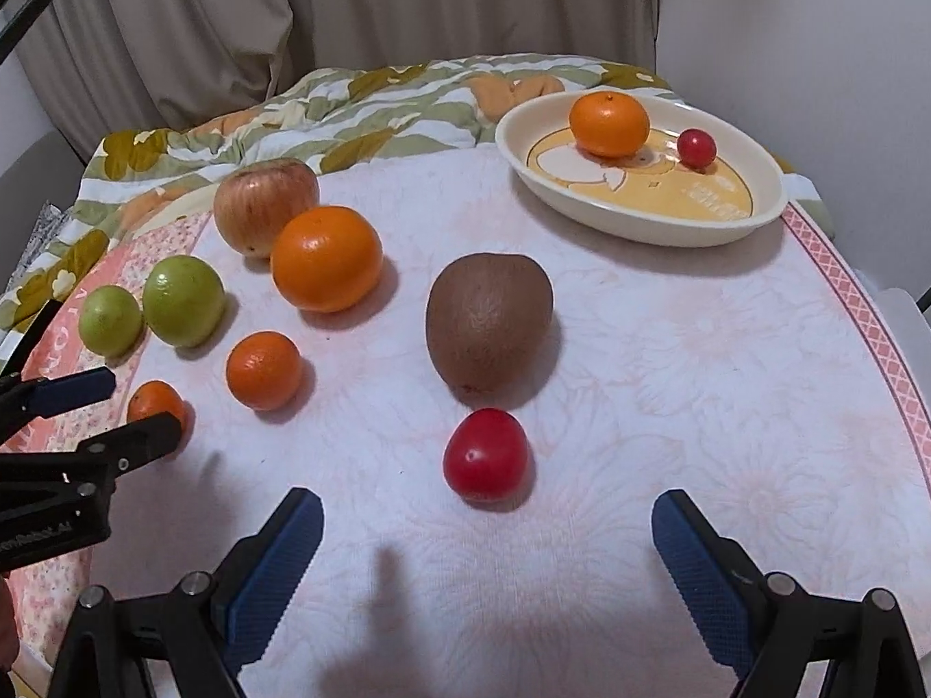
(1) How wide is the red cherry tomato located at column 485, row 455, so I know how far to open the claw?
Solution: Roughly 3 centimeters.
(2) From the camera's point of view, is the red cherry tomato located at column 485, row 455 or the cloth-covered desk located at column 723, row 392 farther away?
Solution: The cloth-covered desk.
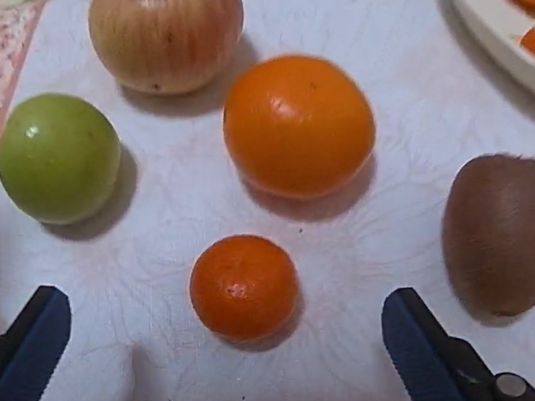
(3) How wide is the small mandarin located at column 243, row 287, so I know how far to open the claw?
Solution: Roughly 4 centimeters.
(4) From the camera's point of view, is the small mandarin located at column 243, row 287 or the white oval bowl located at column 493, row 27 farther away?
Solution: The white oval bowl.
